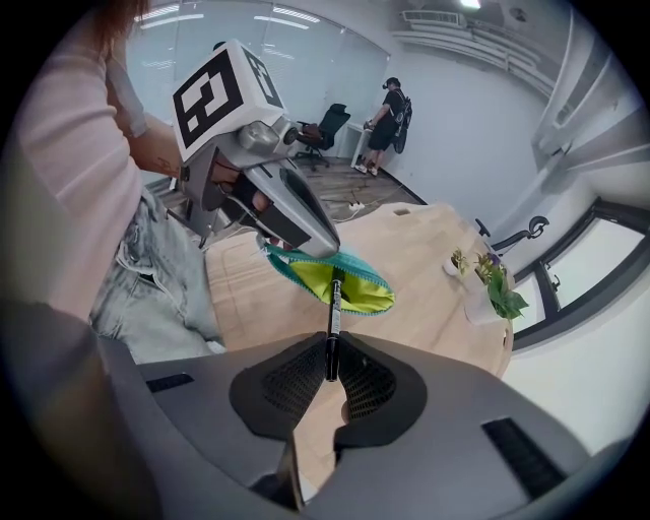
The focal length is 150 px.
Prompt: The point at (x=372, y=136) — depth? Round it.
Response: 233 cm.

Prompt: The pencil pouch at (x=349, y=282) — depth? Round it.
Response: 16 cm.

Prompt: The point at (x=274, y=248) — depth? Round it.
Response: 16 cm.

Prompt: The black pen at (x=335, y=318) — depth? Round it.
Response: 12 cm.

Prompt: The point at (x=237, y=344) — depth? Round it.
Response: 20 cm.

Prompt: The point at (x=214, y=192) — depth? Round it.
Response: 10 cm.

